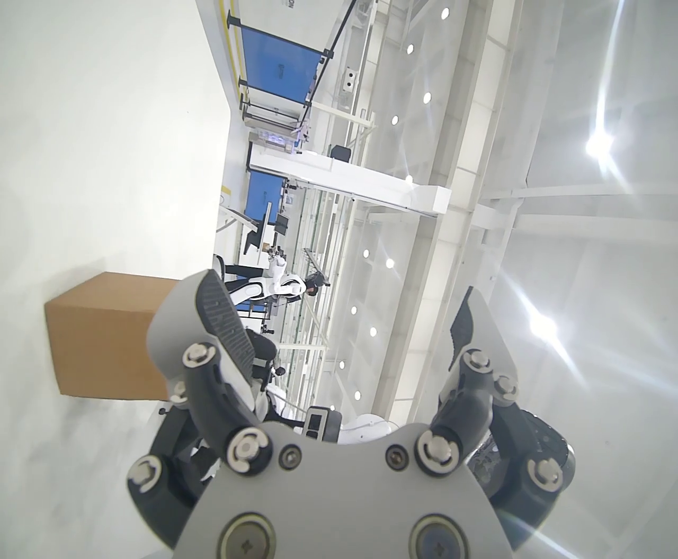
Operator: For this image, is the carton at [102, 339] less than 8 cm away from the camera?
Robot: no
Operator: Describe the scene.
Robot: A two-fingered gripper is seen from its wrist camera, with the view turned sideways inside a bright, mostly white indoor space. A plain brown box rests on a pale surface at the left. Blue panels, equipment and a white-and-black figure appear in the background, with many ceiling lights on the right.
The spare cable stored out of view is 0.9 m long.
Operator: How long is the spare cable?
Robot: 0.9 m
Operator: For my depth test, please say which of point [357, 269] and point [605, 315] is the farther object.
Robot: point [357, 269]
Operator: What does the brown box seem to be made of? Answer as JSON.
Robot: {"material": "cardboard"}
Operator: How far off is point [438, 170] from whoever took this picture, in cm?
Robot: 497
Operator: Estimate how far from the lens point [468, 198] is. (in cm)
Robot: 476
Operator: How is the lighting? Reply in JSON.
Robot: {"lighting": "bright", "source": "ceiling lights", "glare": true}
